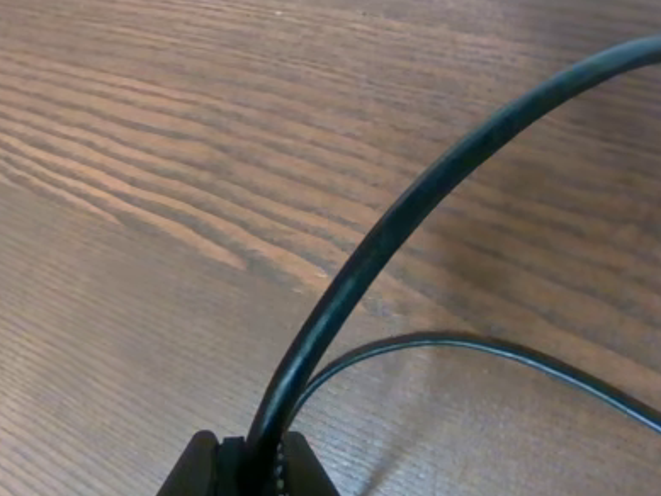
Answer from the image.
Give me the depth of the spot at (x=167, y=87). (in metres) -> 0.299
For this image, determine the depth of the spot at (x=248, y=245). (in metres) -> 0.267
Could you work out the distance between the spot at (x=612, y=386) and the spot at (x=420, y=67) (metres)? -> 0.162
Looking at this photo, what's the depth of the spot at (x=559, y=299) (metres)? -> 0.238
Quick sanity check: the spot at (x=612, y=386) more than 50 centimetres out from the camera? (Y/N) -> N.
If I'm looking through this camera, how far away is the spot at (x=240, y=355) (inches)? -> 10.0
